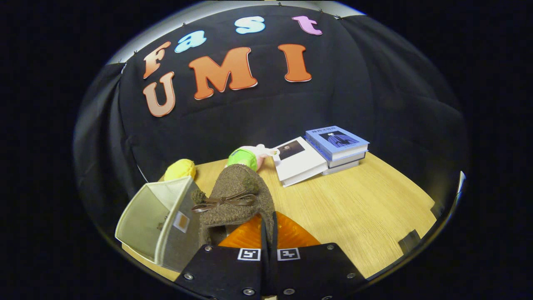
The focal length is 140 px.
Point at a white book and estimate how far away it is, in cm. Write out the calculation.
Location: (298, 161)
Opposite edges: (276, 169), (317, 151)
Apparent size = √((317 - 276)² + (169 - 151)²) = 45 px
Actual size ≈ 16.1 cm
Distance from the camera = focal length × actual size / apparent size = 140 × 16.1 / 45 = 50.1 cm
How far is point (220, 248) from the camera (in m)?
0.062
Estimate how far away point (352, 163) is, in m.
0.430
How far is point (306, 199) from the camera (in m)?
0.358
